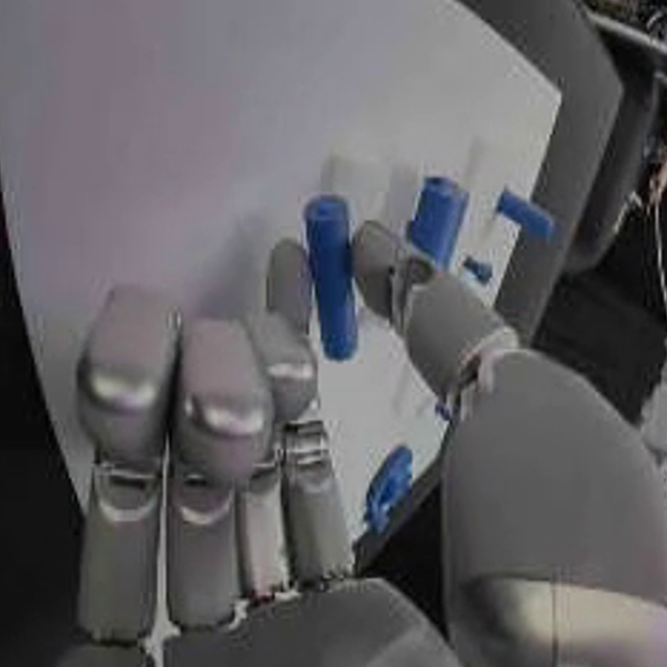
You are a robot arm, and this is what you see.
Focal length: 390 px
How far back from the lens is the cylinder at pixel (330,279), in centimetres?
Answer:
13.2
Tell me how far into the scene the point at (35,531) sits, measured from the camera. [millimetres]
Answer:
113
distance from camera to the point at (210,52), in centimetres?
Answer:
9.3
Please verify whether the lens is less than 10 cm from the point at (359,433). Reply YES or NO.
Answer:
NO.
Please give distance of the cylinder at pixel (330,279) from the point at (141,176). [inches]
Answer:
2.6
